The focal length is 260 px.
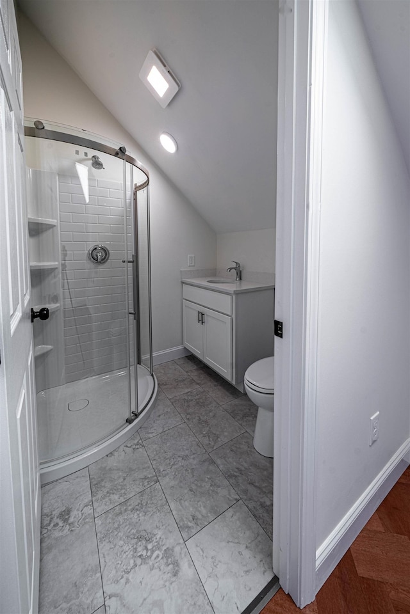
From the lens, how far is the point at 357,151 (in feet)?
2.98

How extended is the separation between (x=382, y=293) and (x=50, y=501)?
1.79m

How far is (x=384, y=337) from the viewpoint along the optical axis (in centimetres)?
117

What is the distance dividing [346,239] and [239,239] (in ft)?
6.23

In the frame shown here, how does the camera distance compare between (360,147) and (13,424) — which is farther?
(360,147)

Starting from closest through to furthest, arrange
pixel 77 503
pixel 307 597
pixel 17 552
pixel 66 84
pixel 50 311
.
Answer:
1. pixel 17 552
2. pixel 307 597
3. pixel 77 503
4. pixel 50 311
5. pixel 66 84

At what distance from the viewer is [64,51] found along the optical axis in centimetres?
200

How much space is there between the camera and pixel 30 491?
86cm

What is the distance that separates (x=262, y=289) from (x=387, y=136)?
1272mm

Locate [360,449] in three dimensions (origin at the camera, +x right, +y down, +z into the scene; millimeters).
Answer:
(632, 580, 1078)

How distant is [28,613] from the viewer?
26.3 inches

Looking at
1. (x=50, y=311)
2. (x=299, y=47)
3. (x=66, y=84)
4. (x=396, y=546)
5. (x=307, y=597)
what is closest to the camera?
(x=299, y=47)

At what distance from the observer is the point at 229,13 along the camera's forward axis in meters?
1.22

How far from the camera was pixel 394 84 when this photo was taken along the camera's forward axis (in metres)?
0.99

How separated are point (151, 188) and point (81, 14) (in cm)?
117

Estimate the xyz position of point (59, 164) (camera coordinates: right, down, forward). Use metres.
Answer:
(-0.83, -0.82, 1.52)

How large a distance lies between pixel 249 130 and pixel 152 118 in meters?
0.87

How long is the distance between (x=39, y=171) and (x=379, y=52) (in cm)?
161

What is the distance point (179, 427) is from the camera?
5.88 ft

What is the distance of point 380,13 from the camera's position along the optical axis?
875 mm

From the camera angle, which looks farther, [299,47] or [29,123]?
[29,123]

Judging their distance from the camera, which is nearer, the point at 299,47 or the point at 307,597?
the point at 299,47

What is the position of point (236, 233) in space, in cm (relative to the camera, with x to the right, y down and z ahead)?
(33, -76, 275)
